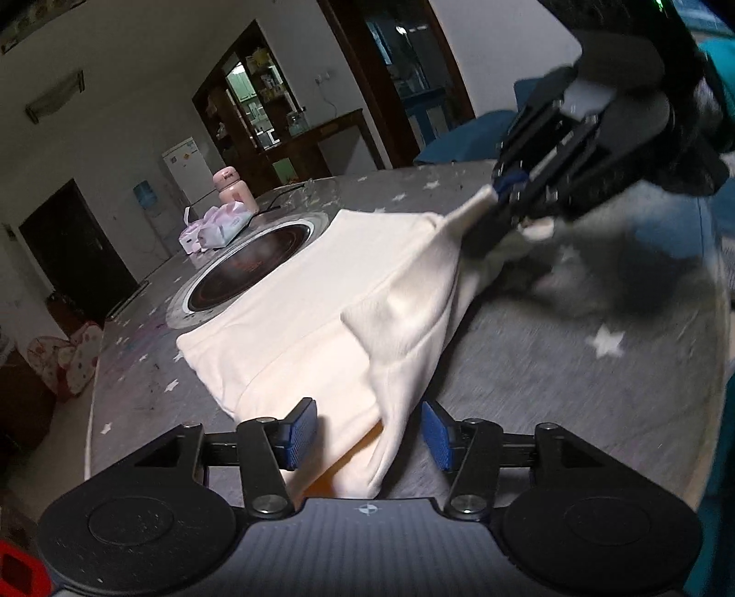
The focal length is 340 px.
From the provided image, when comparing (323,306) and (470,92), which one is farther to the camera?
(470,92)

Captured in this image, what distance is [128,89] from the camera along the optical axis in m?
2.956

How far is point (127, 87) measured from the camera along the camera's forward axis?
2.882m

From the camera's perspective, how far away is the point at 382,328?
16.4cm

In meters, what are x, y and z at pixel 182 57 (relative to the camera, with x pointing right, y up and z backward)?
(-2.543, 3.612, -3.031)

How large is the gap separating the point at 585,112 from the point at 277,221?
2.046 feet

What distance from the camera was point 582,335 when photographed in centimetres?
17.6

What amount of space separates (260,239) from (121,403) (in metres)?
0.400

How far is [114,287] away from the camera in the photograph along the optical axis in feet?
12.115

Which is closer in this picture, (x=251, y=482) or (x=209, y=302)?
(x=251, y=482)

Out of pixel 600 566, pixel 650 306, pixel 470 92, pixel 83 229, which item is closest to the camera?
pixel 600 566

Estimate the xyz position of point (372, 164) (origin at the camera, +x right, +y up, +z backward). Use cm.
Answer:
(2.7, 137.0, -273.6)

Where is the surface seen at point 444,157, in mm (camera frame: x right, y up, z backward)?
(300, 658, -1225)

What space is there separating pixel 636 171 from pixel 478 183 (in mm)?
340

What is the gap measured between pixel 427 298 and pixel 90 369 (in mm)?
3577

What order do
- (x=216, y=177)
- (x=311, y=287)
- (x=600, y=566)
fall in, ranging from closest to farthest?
(x=600, y=566), (x=311, y=287), (x=216, y=177)

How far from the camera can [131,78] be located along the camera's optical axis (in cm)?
275.2

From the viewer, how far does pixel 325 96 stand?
245.2 centimetres

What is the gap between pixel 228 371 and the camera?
0.923 feet

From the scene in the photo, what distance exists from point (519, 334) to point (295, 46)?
3199 mm

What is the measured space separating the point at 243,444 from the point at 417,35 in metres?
4.330

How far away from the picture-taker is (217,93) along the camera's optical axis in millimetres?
3522

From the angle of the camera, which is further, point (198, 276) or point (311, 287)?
point (198, 276)
